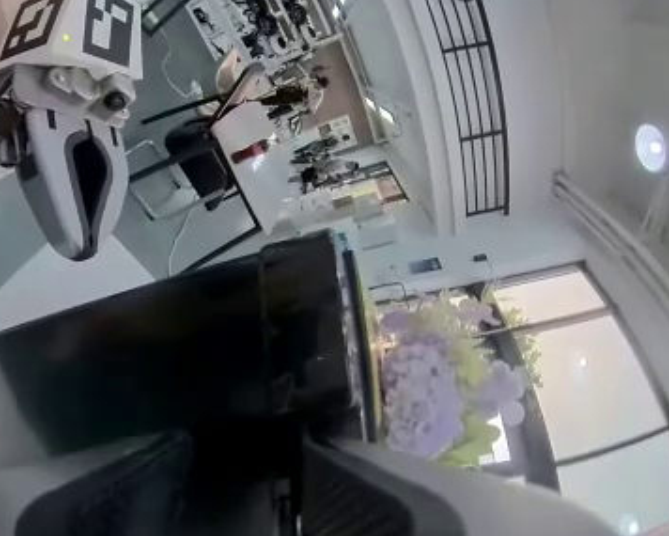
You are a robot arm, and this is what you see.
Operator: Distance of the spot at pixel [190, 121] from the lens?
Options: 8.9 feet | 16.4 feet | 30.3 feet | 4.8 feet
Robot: 4.8 feet
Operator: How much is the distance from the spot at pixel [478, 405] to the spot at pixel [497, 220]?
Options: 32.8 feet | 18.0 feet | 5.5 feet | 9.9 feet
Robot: 18.0 feet
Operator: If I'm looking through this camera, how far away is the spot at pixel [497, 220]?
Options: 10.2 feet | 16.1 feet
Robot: 16.1 feet
